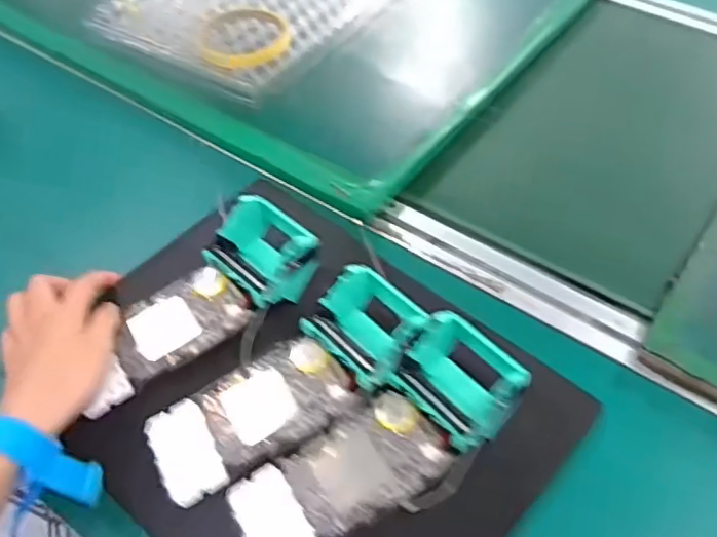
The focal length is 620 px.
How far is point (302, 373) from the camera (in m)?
0.392
